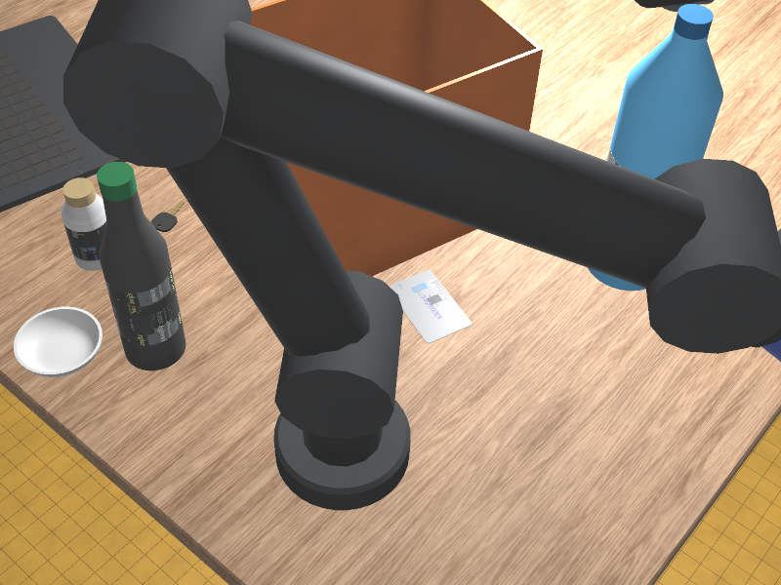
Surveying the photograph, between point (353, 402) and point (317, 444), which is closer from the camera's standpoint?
point (353, 402)

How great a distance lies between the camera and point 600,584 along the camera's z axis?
88.6cm

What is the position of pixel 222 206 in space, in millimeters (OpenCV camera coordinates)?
(-110, -56, 683)

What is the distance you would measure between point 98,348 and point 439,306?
34.2 cm

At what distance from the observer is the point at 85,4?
141.9 centimetres

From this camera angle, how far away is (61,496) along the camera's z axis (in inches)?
75.54

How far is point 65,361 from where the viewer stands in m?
1.020

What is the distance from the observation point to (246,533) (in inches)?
35.75

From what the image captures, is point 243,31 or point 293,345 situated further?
point 293,345

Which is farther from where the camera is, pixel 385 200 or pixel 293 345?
pixel 385 200

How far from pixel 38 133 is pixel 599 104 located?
0.678 metres

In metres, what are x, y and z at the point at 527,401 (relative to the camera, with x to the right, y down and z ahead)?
(0.132, 0.105, 1.008)

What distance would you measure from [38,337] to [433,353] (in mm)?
390

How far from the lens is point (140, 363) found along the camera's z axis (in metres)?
1.013

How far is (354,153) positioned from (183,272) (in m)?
0.505

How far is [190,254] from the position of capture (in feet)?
3.680

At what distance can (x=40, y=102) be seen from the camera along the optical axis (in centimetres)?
126.1
